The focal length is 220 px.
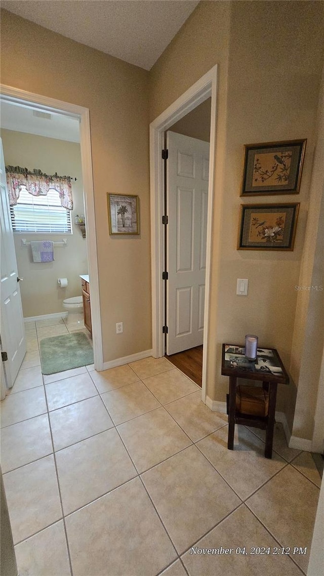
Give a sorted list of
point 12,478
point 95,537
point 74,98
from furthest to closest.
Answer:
point 74,98 → point 12,478 → point 95,537

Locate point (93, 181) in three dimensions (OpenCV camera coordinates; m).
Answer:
(-0.61, -0.95, 2.00)

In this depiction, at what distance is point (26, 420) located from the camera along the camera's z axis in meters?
1.69

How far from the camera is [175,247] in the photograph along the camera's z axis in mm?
2400

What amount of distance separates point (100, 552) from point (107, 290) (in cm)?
172

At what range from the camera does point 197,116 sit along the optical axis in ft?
7.43

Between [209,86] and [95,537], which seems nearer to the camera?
[95,537]

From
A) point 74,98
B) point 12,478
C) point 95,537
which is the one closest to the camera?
point 95,537

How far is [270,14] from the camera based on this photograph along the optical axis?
4.11ft

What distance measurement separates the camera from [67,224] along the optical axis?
12.4 ft

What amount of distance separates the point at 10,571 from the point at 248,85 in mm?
2520

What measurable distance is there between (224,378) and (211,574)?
0.98 meters

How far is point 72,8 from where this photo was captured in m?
1.52

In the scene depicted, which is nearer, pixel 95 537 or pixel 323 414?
pixel 95 537

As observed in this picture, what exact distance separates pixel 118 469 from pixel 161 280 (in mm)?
1618

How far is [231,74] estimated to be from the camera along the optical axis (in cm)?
135

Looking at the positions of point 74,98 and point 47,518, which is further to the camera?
point 74,98

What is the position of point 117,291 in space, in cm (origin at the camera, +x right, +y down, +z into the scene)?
(-45, 3, 230)

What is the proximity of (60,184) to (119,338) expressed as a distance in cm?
273

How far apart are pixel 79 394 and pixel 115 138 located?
2335mm

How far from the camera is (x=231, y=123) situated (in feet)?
4.58

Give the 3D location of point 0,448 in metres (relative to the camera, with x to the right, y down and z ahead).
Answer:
(-1.06, 1.06, 1.48)

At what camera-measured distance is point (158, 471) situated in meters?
1.32
